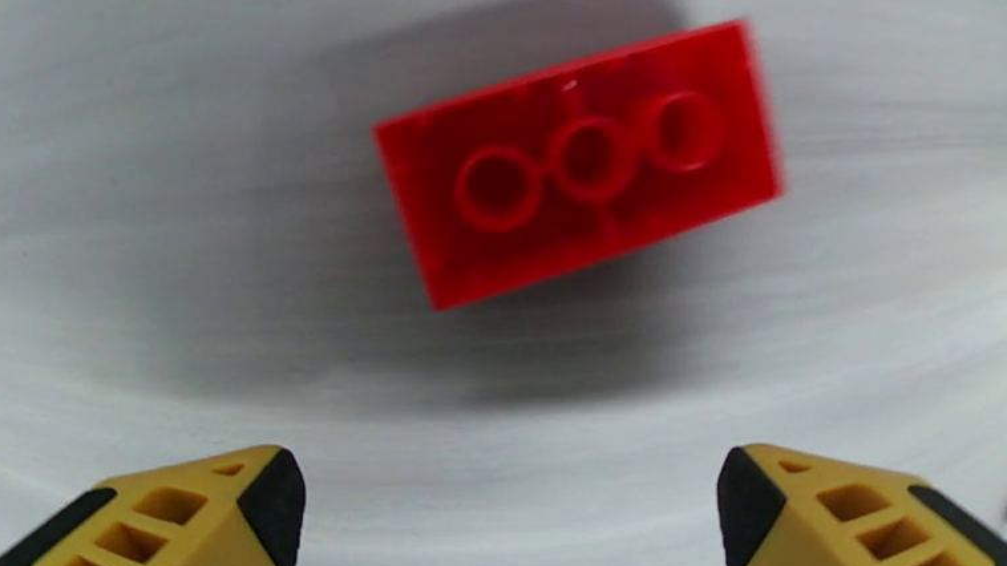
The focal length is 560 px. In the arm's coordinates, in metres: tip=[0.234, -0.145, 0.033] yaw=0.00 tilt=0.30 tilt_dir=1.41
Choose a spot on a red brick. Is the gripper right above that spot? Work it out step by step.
Red brick: pixel (581, 160)
Where the gripper would land: (496, 420)
Gap right in the image ≈ 0.012 m
Gap up in the image ≈ 0.058 m
Image right, in the arm's axes = (cos(yaw), sin(yaw)) = (cos(0.00), sin(0.00)) = (1.000, 0.000)
Image up, in the arm's axes = (-sin(yaw), cos(yaw)) = (0.000, 1.000)
Move = gap right · image right + gap up · image up = 0.012 · (1.000, 0.000) + 0.058 · (0.000, 1.000) = (0.012, 0.058) m
New position = tip + move = (0.234, -0.145) + (0.012, 0.058) = (0.246, -0.087) m
Length of the move = √(0.012² + 0.058²) = 0.059 m
Lined up (within 0.02 m)? 0.059 ≥ 0.02, so no
